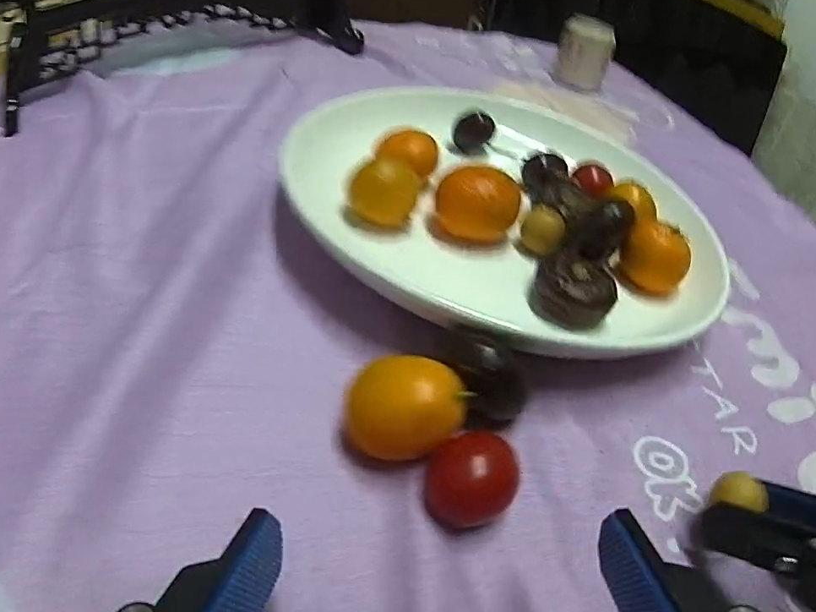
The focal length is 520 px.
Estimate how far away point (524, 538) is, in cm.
16.8
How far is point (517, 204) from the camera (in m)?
0.25
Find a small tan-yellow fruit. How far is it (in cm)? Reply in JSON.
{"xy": [737, 492], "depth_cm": 16.2}
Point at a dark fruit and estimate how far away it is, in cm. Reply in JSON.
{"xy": [492, 382], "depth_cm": 17.6}
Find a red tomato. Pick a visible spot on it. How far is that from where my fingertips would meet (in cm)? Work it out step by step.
Where the fingertips would meet: at (437, 513), depth ≈ 13.1 cm
Red tomato: at (470, 478), depth ≈ 15.3 cm
Ahead = object depth − fingertip depth = 15.3 − 13.1 = 2.2 cm
Right of the fingertips ≈ 1.0 cm
Down from the fingertips ≈ -0.5 cm
Total distance = √(ahead² + right² + down²) = √(2.2² + 1.0² + (-0.5)²) = 2.5 cm
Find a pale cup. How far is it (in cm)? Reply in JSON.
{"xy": [583, 47], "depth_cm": 50.1}
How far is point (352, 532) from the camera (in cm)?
15.8
